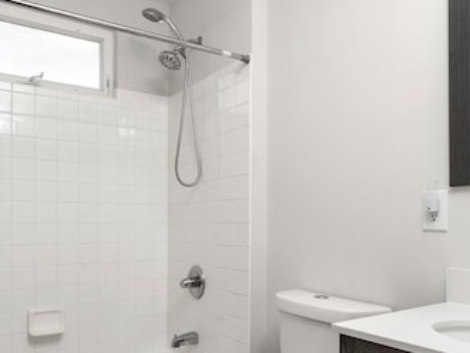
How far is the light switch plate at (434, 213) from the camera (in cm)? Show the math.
Endpoints: (435, 189), (434, 231)
True size ≈ 13.0 cm
Apparent size = √((435 - 434)² + (231 - 189)²) = 42 px
Focal length ≈ 420 px
Depth = focal length × true size / apparent size = 420 × 13.0 / 42 = 130.0 cm
